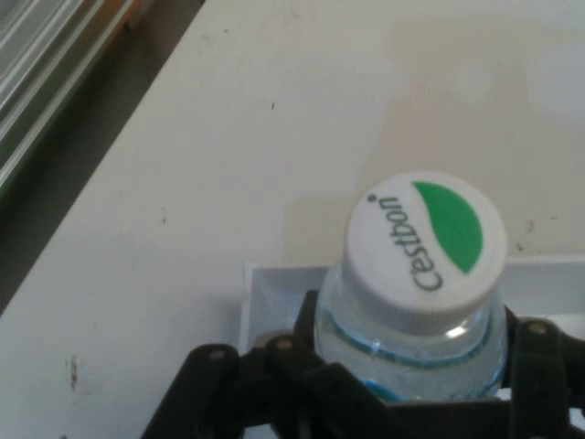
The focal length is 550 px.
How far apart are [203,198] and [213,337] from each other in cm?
8.7

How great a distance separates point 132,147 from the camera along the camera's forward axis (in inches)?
14.31

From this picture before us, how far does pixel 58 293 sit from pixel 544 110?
309mm

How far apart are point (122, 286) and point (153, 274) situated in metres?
0.018

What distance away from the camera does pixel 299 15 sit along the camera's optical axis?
0.396 m

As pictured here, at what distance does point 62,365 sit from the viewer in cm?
30.7

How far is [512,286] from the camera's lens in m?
0.250

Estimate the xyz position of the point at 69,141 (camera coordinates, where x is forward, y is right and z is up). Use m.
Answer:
(0.480, -0.192, 0.067)

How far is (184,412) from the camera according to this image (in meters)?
0.110

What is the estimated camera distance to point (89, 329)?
31.4 centimetres

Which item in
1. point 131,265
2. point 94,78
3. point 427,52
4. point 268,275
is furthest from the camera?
point 94,78

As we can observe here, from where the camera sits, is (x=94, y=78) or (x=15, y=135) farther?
(x=94, y=78)

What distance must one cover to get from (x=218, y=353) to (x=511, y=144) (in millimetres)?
258

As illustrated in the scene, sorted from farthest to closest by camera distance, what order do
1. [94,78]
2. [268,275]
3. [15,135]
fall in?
[94,78] > [15,135] > [268,275]

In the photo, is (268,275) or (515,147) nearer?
(268,275)

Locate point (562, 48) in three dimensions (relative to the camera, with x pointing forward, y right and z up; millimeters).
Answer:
(355, 172, 108)

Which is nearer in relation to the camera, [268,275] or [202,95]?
[268,275]

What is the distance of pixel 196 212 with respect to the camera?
33.7cm

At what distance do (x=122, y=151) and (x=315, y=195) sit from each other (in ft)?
0.434

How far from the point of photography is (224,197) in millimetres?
340

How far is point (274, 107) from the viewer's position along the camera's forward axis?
364mm

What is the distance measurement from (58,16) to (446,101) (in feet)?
1.085

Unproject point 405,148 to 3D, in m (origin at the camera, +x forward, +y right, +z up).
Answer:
(0.338, 0.069, 0.043)
